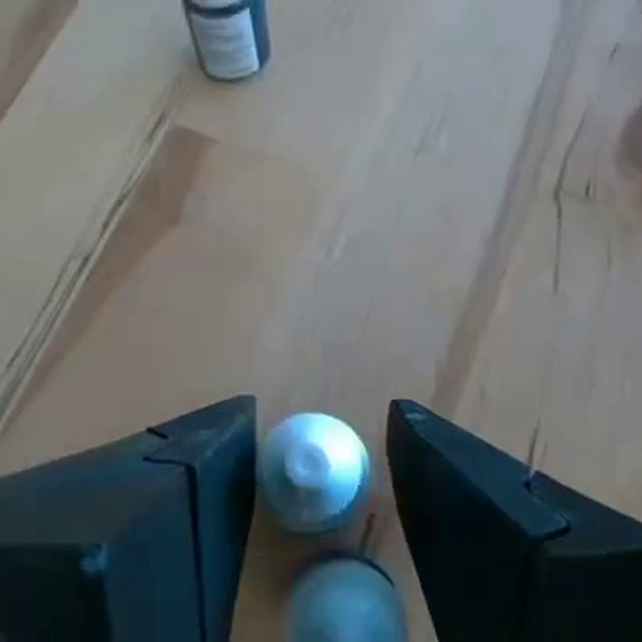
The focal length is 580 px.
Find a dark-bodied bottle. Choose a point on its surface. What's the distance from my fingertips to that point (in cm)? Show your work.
Where the fingertips would meet: pixel (331, 421), depth ≈ 10.9 cm
Dark-bodied bottle: pixel (225, 36), depth ≈ 13.6 cm
Ahead = object depth − fingertip depth = 13.6 − 10.9 = 2.7 cm
Right of the fingertips ≈ -2.2 cm
Down from the fingertips ≈ -8.6 cm
Straight-line distance = √(ahead² + right² + down²) = √(2.7² + (-2.2)² + (-8.6)²) = 9.3 cm
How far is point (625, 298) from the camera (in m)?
0.124
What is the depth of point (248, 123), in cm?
14.5
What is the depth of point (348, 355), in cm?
12.5
